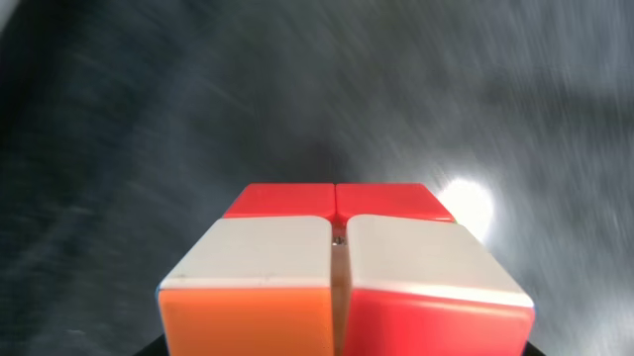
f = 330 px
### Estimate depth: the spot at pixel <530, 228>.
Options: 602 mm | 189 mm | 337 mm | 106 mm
189 mm

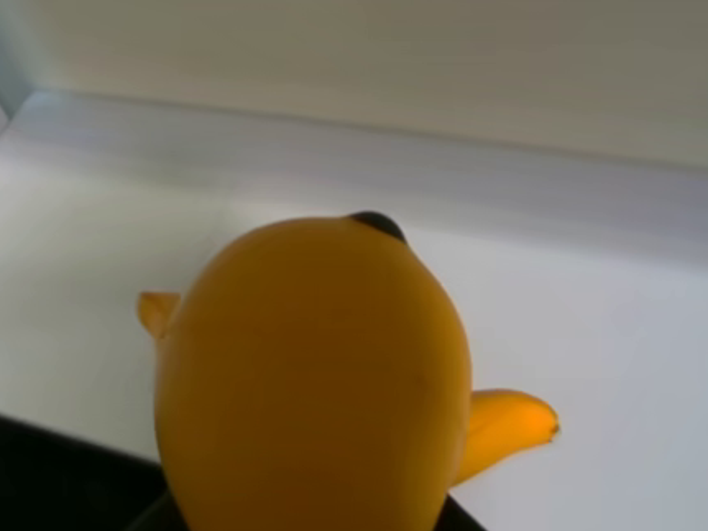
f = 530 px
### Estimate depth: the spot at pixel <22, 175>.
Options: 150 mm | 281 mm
281 mm

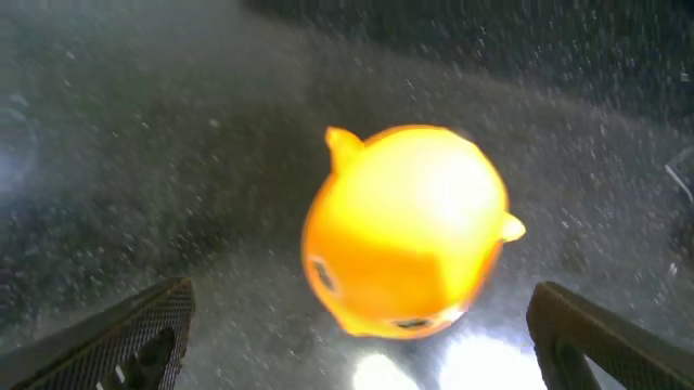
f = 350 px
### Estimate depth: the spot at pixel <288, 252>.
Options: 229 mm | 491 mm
229 mm

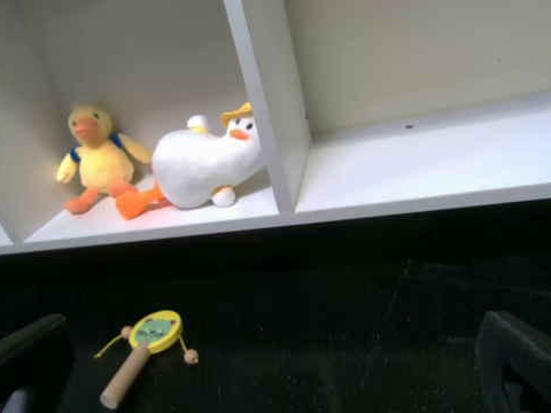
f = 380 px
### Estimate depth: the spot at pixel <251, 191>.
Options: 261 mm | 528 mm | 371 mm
371 mm

